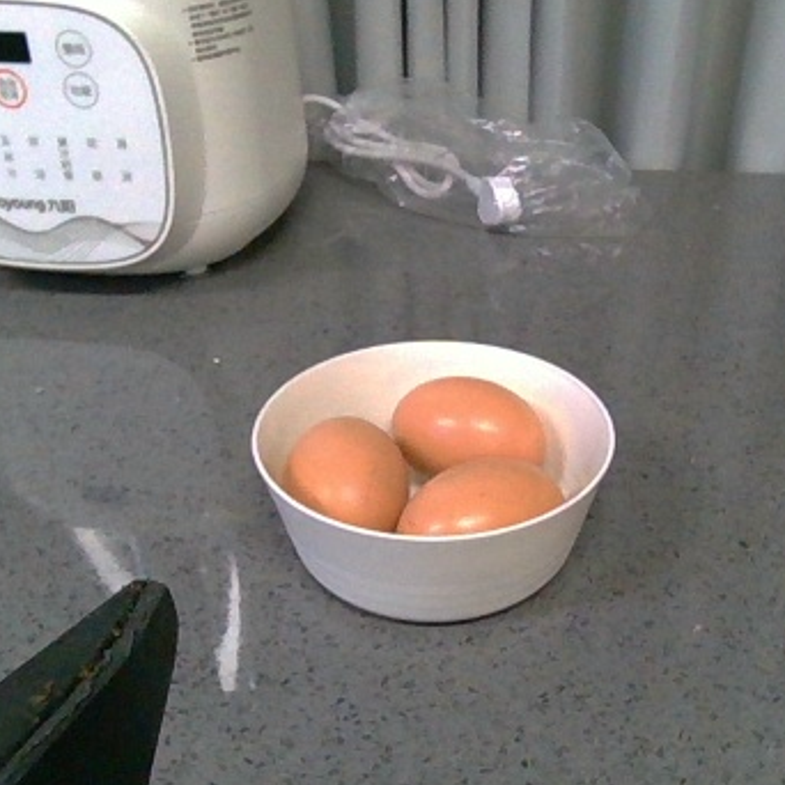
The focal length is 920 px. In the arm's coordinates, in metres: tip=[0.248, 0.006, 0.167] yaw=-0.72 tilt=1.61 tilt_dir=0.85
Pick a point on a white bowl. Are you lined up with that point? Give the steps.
White bowl: at (430, 579)
Going straight down, the gripper lands: below the picture
Gap right in the picture ≈ -0.017 m
Gap up in the picture ≈ 0.134 m
Picture right, in the arm's axes = (cos(yaw), sin(yaw)) = (cos(-0.72), sin(-0.72)) = (0.752, -0.659)
Picture up, in the arm's axes = (-sin(yaw), cos(yaw)) = (0.659, 0.752)
Move = gap right × picture right + gap up × picture up = -0.017 × (0.752, -0.659) + 0.134 × (0.659, 0.752) = (0.076, 0.112) m
Target = tip + move = (0.248, 0.006) + (0.076, 0.112) = (0.324, 0.118) m
Distance to move = √(0.076² + 0.112²) = 0.135 m
Lined up (within 0.02 m)? 0.135 ≥ 0.02, so no
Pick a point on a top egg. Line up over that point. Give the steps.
Top egg: at (460, 418)
Going straight down, the gripper lands: below the picture
Gap right in the picture ≈ -0.008 m
Gap up in the picture ≈ 0.206 m
Picture right, in the arm's axes = (cos(yaw), sin(yaw)) = (cos(-0.72), sin(-0.72)) = (0.752, -0.659)
Picture up, in the arm's axes = (-sin(yaw), cos(yaw)) = (0.659, 0.752)
Move = gap right × picture right + gap up × picture up = -0.008 × (0.752, -0.659) + 0.206 × (0.659, 0.752) = (0.130, 0.160) m
Target = tip + move = (0.248, 0.006) + (0.130, 0.160) = (0.378, 0.166) m
Distance to move = √(0.130² + 0.160²) = 0.206 m
Lined up already (within 0.02 m)? 0.206 ≥ 0.02, so no
